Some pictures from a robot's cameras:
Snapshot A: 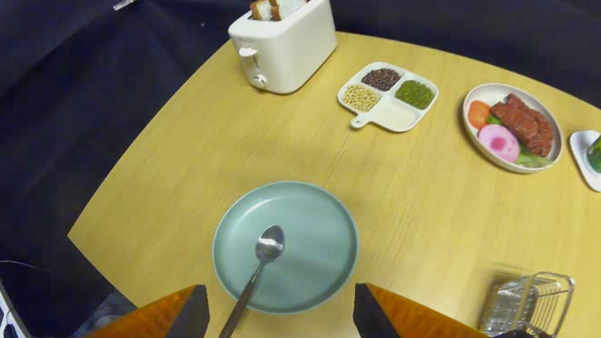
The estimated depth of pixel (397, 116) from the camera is twenty inches.
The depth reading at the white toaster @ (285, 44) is nineteen inches.
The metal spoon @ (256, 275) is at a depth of fifteen inches.
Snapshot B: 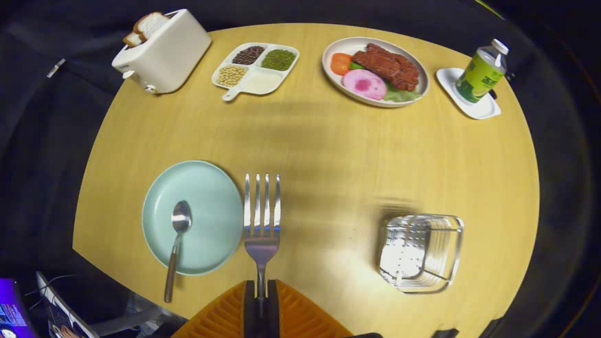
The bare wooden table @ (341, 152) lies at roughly fourteen inches from the camera.
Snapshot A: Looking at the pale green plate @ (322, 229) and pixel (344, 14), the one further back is pixel (344, 14).
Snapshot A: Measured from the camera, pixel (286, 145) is twenty-one inches away.
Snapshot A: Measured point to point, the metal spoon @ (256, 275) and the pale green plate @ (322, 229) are five inches apart.
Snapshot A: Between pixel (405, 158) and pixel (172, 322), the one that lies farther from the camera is pixel (405, 158).
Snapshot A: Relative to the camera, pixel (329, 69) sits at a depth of twenty-five inches.
